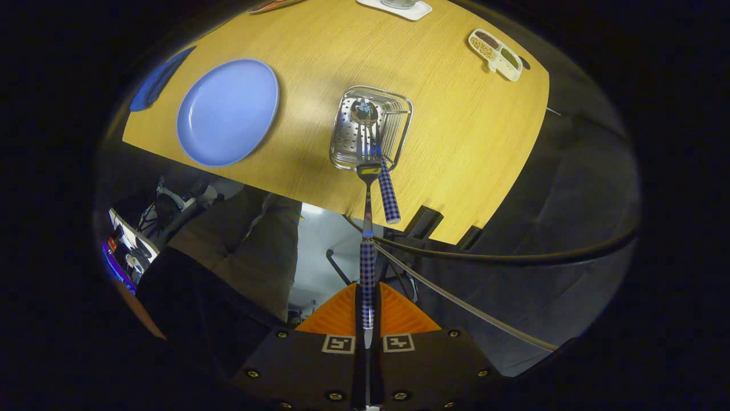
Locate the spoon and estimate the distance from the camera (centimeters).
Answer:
(388, 194), 17.9 centimeters

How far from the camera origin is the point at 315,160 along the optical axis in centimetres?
28.3

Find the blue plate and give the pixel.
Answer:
(228, 112)

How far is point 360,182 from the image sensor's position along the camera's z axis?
1.056ft

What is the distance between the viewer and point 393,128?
10.59 inches

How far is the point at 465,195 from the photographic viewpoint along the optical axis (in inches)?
14.86

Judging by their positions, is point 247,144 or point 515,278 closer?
point 247,144

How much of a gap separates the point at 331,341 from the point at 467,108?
1.315ft

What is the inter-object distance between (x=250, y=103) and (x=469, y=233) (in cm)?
56.4

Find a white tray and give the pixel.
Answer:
(399, 8)

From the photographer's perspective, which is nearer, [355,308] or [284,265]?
[355,308]

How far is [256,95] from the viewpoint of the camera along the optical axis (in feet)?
0.615

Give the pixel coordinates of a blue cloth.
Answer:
(154,85)

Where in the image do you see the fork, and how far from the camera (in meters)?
(368, 228), 0.149 meters

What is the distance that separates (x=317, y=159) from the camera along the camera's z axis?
0.283 metres

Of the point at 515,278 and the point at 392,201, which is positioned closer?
the point at 392,201

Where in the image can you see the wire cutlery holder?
(399, 123)

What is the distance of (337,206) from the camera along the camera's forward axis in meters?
0.341

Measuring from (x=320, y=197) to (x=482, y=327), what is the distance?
940 mm

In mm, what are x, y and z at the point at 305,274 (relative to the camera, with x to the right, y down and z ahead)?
(-507, 555, 1348)

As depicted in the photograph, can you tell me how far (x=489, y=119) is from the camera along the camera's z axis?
276 millimetres

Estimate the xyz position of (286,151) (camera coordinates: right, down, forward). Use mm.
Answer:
(-134, -113, 264)

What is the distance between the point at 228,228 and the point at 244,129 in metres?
0.304
